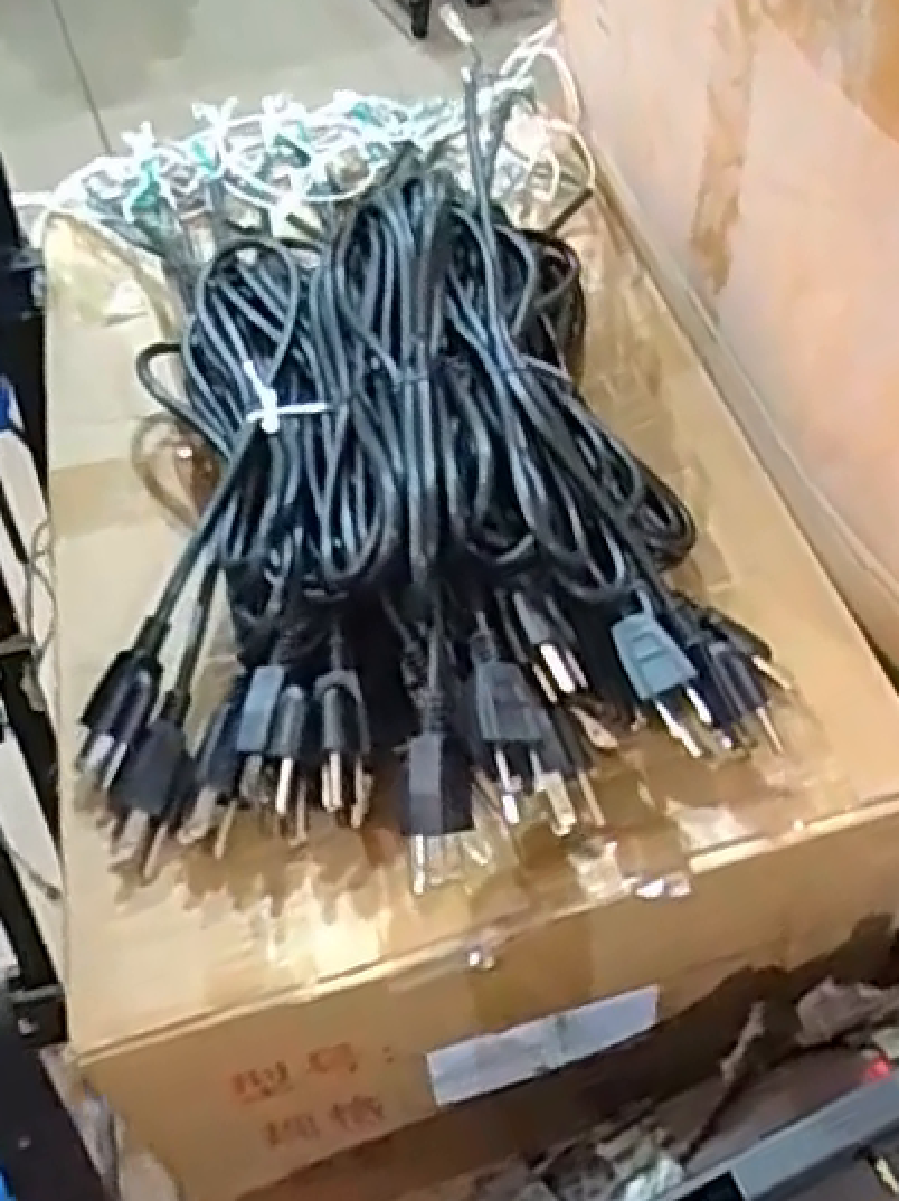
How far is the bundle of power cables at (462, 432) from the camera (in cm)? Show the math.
Endpoints: (271, 229), (555, 833)
Physical size ≈ 30.9 cm
Size in the image = √((555 − 271)² + (833 − 229)²) = 667 px
Focal length ≈ 1270 px
Distance = focal length × physical size / size in the image = 1270 × 30.9 / 667 = 58.8 cm
